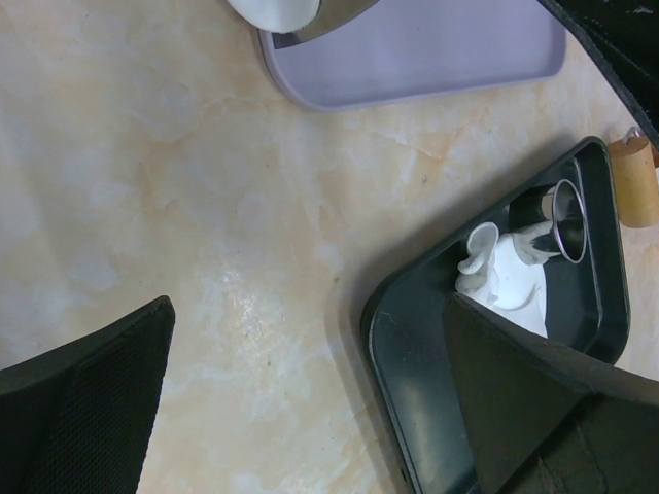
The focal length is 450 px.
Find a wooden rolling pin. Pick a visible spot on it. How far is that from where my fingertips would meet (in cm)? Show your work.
Where the fingertips would meet: pixel (311, 305), depth ~ 14.9 cm
Wooden rolling pin: pixel (635, 180), depth ~ 45.4 cm
Forward = object depth - fingertip depth = 45.4 - 14.9 = 30.5 cm
Right of the fingertips ~ 33.5 cm
Down from the fingertips ~ -8.8 cm
Distance = sqrt(forward**2 + right**2 + down**2) = sqrt(30.5**2 + 33.5**2 + (-8.8)**2) = 46.2 cm
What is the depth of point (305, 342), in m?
0.262
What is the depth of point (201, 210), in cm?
22.0
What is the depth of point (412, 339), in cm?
31.5
